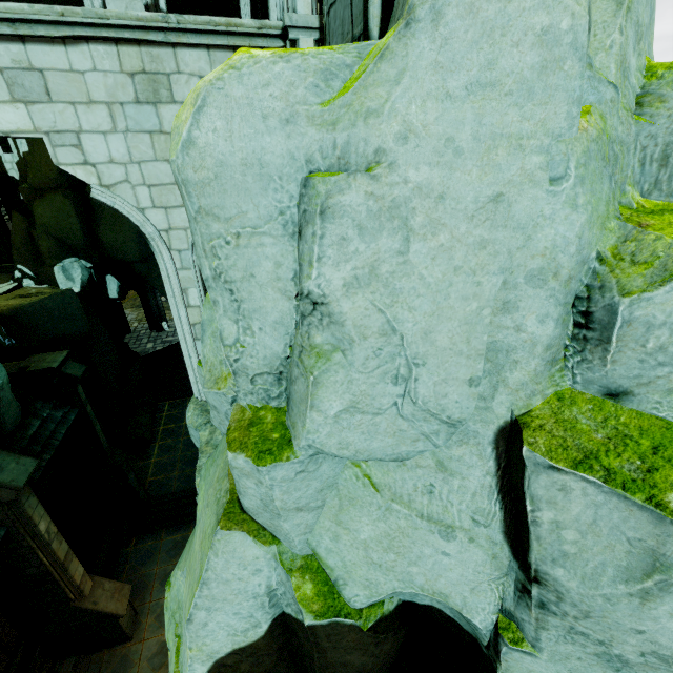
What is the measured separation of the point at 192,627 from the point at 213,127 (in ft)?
16.1

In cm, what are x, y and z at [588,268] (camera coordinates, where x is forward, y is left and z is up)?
(224, -168, 45)

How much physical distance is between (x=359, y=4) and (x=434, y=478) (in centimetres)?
399

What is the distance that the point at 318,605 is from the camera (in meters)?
3.45

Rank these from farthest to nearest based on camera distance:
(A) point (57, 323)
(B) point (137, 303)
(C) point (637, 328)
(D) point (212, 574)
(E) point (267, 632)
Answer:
(B) point (137, 303) → (A) point (57, 323) → (E) point (267, 632) → (D) point (212, 574) → (C) point (637, 328)

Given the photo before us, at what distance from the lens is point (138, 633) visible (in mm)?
12109

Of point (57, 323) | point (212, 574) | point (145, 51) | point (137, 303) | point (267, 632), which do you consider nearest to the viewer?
point (212, 574)

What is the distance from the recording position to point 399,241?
7.27ft

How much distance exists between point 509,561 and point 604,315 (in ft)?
6.77

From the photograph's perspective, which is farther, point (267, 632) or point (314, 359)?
point (267, 632)

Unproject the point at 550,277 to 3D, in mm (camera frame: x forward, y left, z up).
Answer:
(2170, -1380, 383)

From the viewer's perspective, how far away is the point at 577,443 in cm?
211

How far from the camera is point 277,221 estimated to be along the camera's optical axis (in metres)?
2.49

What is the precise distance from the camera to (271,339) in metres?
2.87

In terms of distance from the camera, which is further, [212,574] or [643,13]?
[212,574]

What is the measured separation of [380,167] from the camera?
2.07 meters

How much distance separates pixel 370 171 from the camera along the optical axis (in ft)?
6.86

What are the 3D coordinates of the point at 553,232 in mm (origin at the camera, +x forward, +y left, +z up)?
(2107, -1360, 649)

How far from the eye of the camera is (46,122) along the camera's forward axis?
549cm

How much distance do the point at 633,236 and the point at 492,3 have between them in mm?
1601

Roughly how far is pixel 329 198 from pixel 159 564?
17.6 metres

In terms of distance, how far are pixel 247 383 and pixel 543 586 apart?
2.73m

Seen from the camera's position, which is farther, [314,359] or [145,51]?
[145,51]
